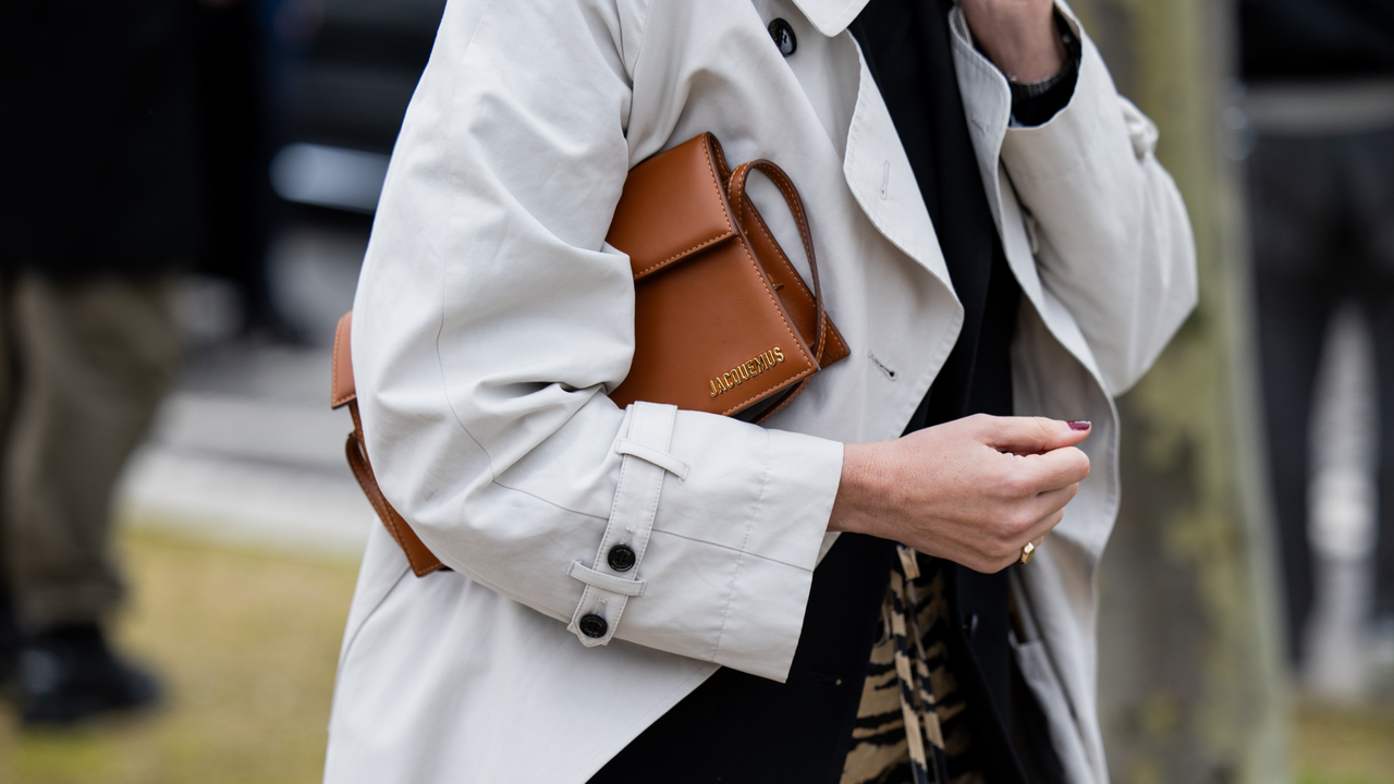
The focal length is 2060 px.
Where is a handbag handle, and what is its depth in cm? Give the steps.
Location: (807, 248)
Edges: (760, 159), (807, 386)
Size in the image = √((807 − 760)² + (386 − 159)²) = 232 px
True size ≈ 12.1 cm
Distance = focal length × true size / size in the image = 2060 × 12.1 / 232 = 107.4 cm
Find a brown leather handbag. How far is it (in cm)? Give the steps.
Location: (683, 306)
Edges: (362, 486), (809, 234)
Size in the image = √((809 − 362)² + (486 − 234)²) = 513 px
True size ≈ 26.9 cm
Distance = focal length × true size / size in the image = 2060 × 26.9 / 513 = 108.0 cm
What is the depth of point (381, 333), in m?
1.042
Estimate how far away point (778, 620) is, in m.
1.058
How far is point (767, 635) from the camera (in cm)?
106.1
